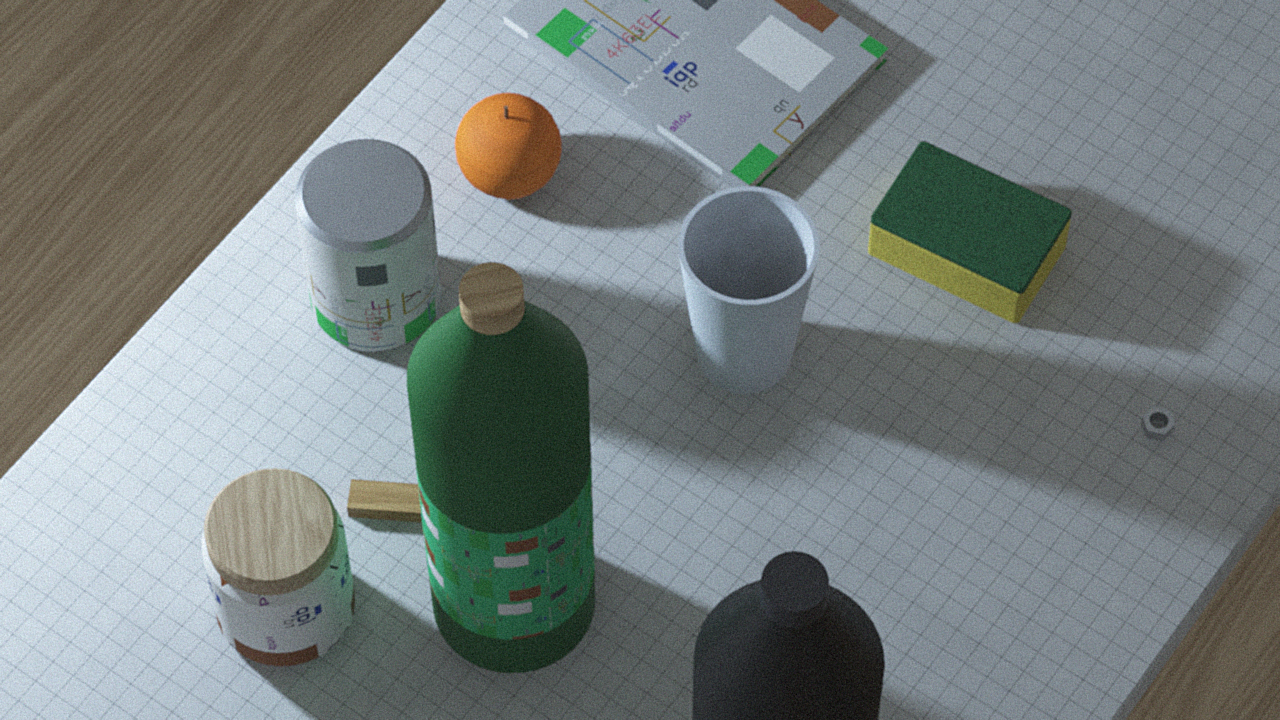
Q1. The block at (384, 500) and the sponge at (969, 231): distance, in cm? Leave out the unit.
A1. 36

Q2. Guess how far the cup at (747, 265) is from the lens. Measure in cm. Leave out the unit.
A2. 196

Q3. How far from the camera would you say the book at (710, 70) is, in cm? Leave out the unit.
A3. 207

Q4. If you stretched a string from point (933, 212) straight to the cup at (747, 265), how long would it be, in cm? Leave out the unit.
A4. 11

